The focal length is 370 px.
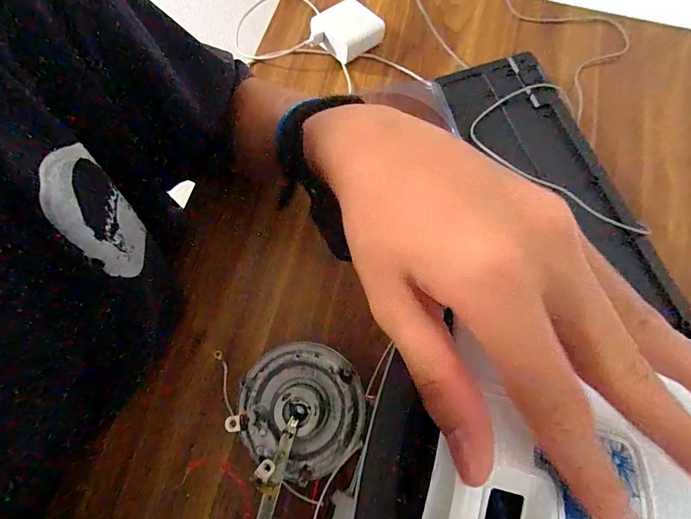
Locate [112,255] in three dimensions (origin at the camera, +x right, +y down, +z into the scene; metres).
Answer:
(-0.151, -0.002, 0.238)

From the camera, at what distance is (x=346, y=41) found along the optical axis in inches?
17.18

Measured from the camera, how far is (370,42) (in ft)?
1.475

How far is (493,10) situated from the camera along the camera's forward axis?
0.509 meters

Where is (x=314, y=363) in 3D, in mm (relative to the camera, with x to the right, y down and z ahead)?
(-28, 93, 329)

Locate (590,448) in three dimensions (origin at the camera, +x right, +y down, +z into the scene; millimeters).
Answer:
(73, 56, 110)

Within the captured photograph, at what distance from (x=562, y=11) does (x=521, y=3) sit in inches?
2.15

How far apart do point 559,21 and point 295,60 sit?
1.168 feet

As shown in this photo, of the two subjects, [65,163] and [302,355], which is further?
[302,355]

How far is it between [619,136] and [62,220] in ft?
1.878

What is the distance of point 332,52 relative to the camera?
18.13 inches

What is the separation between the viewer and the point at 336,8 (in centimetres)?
44.8

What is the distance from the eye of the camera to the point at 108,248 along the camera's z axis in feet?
0.769

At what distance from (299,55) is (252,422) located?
42.6cm

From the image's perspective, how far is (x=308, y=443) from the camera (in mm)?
316

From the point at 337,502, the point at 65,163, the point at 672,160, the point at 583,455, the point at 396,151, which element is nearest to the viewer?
the point at 583,455

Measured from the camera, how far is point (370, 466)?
0.311 m

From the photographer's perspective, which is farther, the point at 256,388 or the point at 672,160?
the point at 672,160

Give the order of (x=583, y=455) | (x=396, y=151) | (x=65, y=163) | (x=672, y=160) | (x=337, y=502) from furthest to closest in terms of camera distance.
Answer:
(x=672, y=160), (x=337, y=502), (x=65, y=163), (x=396, y=151), (x=583, y=455)

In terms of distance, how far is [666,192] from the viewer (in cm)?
43.5

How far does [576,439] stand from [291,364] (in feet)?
0.836

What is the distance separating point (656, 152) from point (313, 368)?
1.532ft

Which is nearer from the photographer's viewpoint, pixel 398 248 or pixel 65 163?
pixel 398 248
